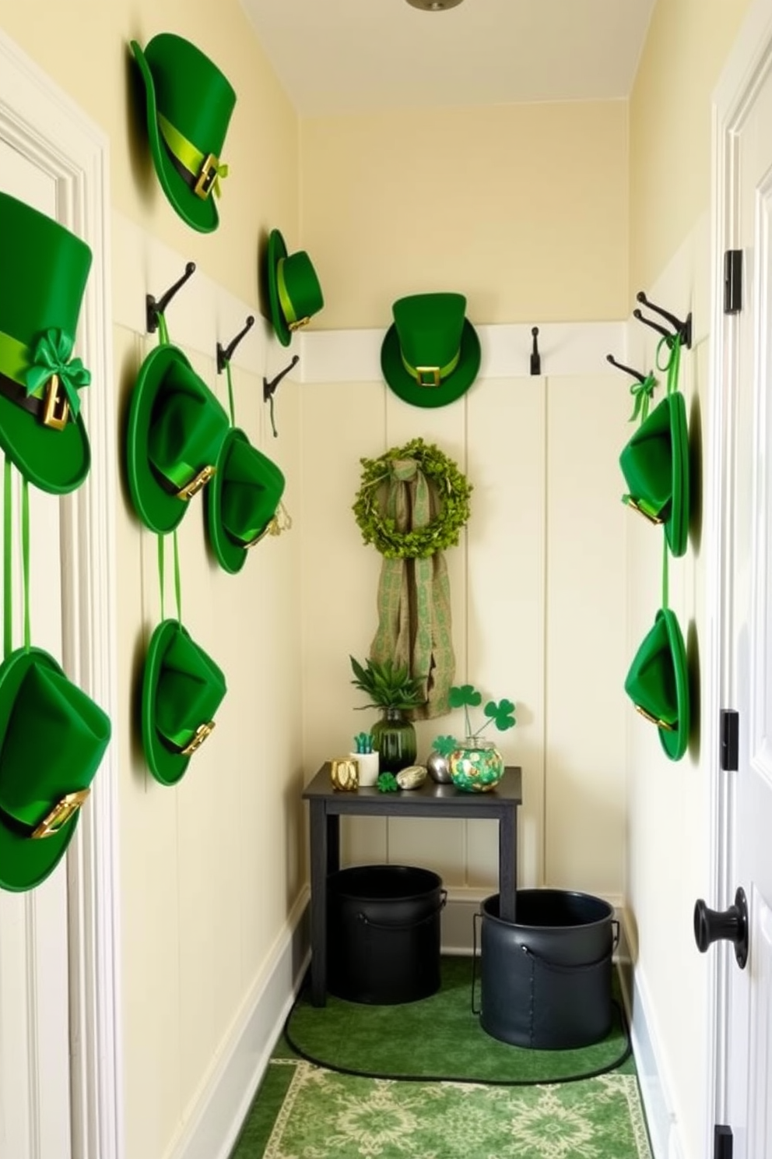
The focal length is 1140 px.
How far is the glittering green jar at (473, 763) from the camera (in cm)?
295.1
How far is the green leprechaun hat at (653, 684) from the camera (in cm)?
208.4
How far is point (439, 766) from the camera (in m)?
3.06
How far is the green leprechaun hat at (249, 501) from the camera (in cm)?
232.0
